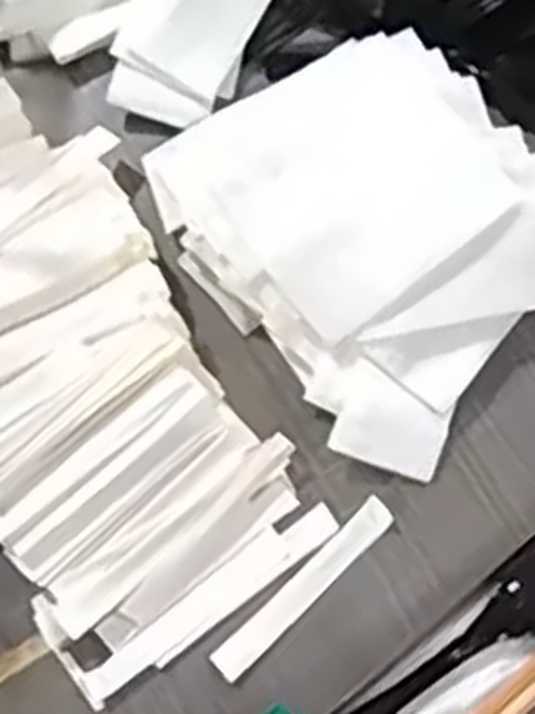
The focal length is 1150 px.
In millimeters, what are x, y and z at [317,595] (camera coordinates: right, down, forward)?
(20, 94, 452)

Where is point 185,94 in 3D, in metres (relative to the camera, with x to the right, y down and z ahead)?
(-0.035, -0.114, 0.501)

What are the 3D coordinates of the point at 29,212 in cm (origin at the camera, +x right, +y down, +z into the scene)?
(-9.4, -5.8, 46.6)

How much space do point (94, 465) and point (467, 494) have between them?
14.8 cm

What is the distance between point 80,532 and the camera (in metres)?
0.45

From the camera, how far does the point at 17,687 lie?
45.3 centimetres

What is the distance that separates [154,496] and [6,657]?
85mm

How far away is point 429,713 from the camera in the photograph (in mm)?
428

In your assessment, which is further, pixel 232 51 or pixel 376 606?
pixel 232 51

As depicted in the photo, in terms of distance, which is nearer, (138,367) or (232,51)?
(138,367)

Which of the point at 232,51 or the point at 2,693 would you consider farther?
the point at 232,51

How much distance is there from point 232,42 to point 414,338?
16.2 centimetres

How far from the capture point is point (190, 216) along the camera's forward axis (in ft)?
1.54

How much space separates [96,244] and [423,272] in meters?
0.13

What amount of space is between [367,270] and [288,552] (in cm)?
11.5

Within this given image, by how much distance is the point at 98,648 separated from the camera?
0.46m

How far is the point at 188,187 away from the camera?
468 mm

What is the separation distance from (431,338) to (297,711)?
155 millimetres

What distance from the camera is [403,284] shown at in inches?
17.55

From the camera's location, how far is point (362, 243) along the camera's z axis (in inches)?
17.55

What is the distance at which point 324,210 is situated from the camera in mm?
446
